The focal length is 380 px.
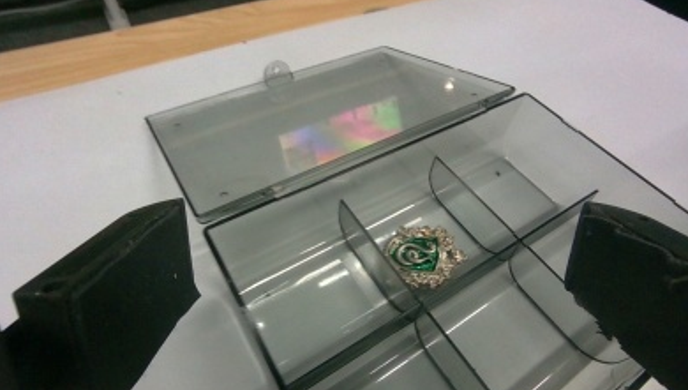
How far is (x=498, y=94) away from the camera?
8.23 inches

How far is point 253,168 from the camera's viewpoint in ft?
0.72

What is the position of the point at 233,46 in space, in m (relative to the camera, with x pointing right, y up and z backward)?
(-0.085, 0.115, -0.297)

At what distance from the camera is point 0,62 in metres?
0.29

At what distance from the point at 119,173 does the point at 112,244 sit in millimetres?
169

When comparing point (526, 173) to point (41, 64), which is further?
point (41, 64)

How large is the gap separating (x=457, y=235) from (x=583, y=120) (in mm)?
149

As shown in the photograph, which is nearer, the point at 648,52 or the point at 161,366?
the point at 161,366

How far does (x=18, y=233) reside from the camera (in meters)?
0.18

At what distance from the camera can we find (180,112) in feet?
0.80

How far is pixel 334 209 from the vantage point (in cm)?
20.4

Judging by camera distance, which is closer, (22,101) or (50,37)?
(22,101)

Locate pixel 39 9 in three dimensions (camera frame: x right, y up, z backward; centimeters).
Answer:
(-115.4, 70.3, -144.5)

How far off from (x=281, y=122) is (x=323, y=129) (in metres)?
0.03

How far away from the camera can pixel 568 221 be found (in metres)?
0.21

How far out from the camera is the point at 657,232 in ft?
0.23

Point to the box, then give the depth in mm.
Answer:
(260, 277), 178 mm

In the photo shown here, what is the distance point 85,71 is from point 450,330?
0.32 m
